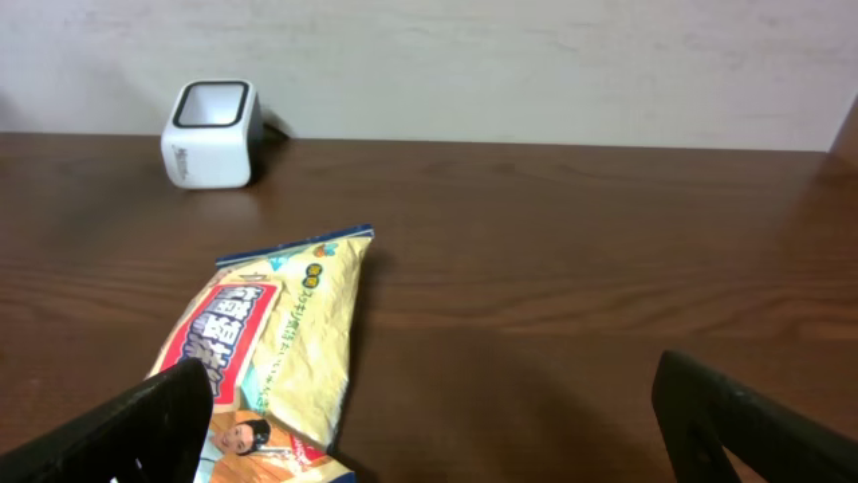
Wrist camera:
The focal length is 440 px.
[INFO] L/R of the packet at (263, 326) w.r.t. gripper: left
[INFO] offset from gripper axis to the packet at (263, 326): left: 9.3 centimeters; down: 7.6 centimeters
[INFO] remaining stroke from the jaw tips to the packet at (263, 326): 13.1 centimeters
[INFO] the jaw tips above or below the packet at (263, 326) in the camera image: below
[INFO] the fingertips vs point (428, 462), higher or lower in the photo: higher
